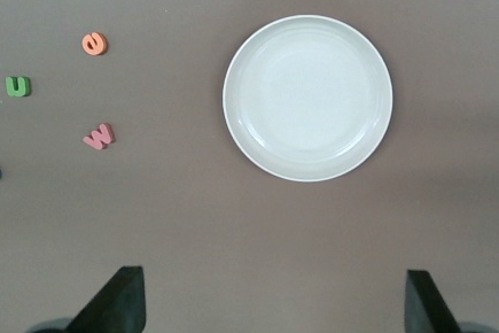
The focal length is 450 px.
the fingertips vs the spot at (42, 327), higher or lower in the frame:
higher
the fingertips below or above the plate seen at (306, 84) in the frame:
below
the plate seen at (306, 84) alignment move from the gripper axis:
right: 1.3 centimetres and up: 5.6 centimetres
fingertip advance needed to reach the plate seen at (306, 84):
37.9 centimetres
